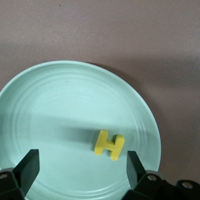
The arm's lateral step to align the jaws with the pale mint green plate @ 61,116 is 3 cm to the left.
Along the gripper's pointing direction, the pale mint green plate @ 61,116 lies ahead of the fingertips by 5 cm.
Looking through the wrist camera, the vertical separation between the gripper's forward line and the pale mint green plate @ 61,116 is 3 cm up.
